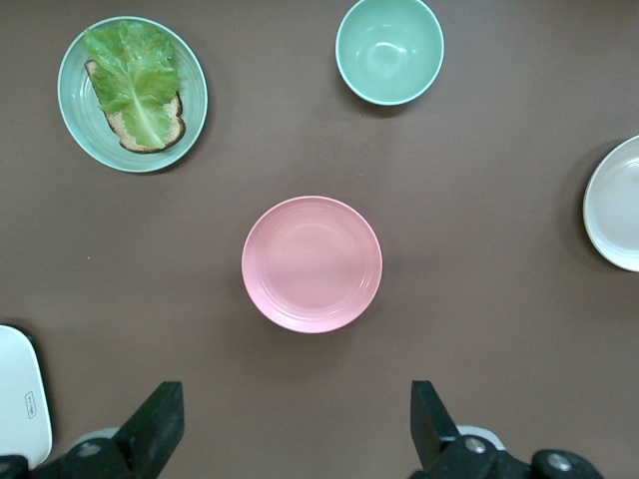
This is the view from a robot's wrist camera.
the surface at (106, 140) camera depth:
0.545 meters
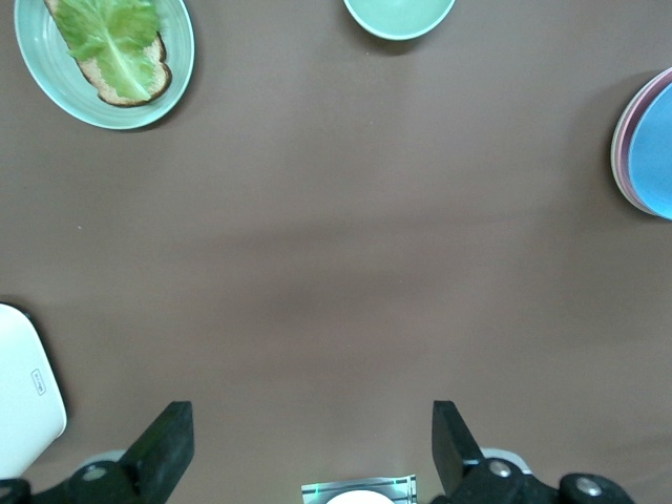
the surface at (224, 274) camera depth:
0.575 meters
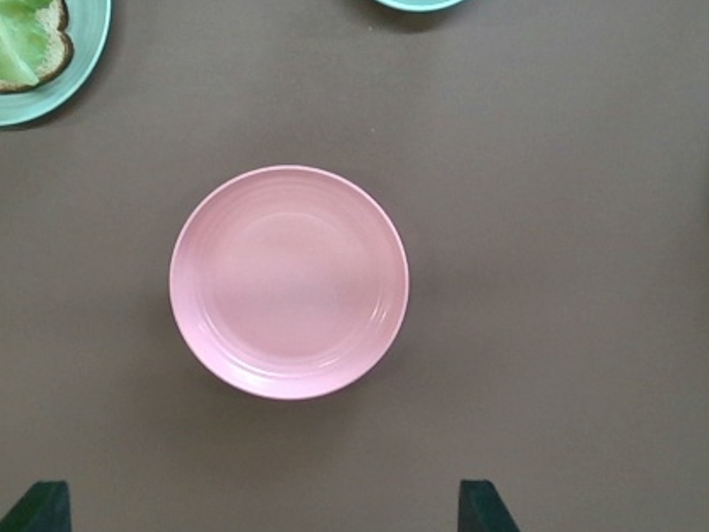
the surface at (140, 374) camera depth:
0.574 meters
